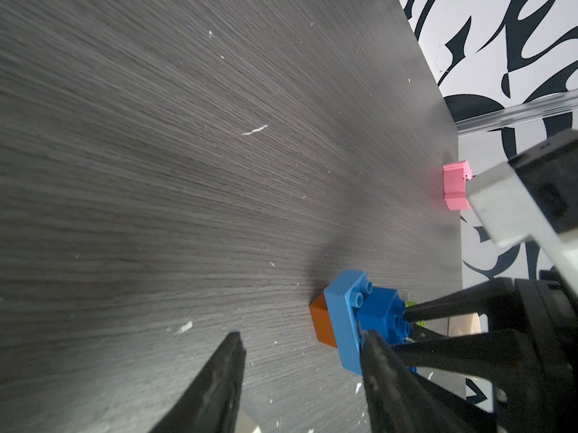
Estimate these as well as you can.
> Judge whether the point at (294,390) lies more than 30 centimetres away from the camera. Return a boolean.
False
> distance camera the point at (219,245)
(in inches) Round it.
About 6 inches from the camera.
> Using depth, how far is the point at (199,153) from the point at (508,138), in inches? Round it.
Somewhere around 33 inches.
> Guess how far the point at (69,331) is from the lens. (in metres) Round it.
About 0.10 metres.
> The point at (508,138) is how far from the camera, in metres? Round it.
It's roughly 0.64 metres from the lens.
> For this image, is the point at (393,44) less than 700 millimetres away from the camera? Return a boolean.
True
